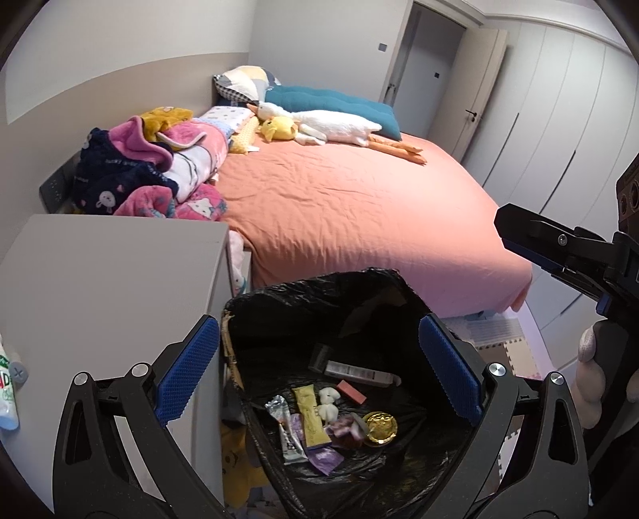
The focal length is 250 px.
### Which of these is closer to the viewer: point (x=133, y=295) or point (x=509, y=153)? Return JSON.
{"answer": "point (x=133, y=295)"}

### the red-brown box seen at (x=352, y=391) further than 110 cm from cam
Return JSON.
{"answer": false}

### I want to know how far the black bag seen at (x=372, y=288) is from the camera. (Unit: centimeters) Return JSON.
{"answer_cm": 44.5}

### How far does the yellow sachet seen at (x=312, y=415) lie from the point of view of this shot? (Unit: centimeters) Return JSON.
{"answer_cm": 38.6}

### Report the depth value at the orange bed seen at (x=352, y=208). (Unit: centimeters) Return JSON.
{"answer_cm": 92.2}

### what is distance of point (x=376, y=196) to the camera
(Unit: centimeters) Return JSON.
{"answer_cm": 101.7}

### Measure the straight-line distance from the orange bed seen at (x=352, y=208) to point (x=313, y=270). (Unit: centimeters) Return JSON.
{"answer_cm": 29.7}

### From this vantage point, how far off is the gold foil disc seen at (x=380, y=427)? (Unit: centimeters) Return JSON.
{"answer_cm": 38.8}

